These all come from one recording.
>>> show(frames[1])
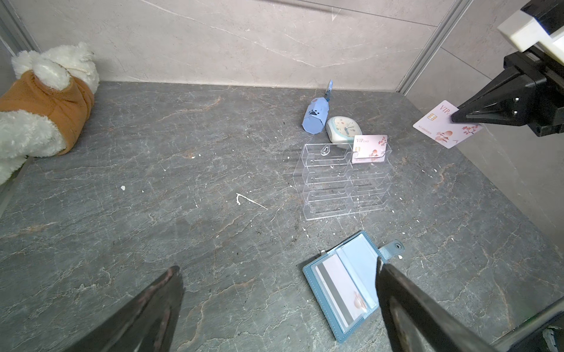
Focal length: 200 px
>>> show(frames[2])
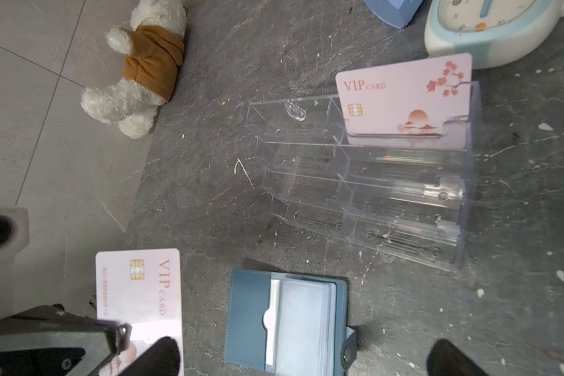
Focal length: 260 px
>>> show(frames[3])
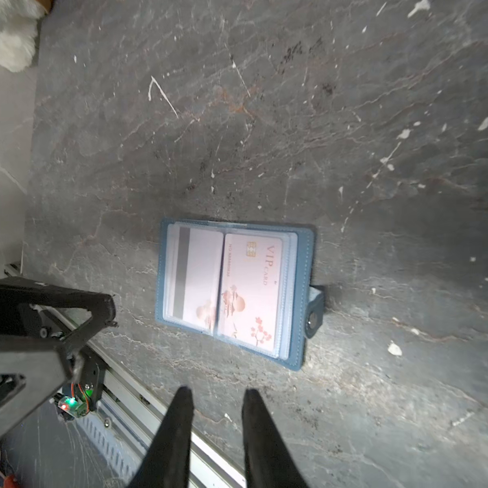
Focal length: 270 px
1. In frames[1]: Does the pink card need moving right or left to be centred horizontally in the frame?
left
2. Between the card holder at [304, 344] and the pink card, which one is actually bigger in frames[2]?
card holder
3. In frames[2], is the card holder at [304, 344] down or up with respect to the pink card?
down
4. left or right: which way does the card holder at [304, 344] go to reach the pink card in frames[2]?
right
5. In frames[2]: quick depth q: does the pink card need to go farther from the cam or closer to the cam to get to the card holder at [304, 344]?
farther
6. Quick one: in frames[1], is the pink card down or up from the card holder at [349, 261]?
up
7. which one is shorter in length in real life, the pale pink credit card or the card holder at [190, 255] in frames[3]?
pale pink credit card
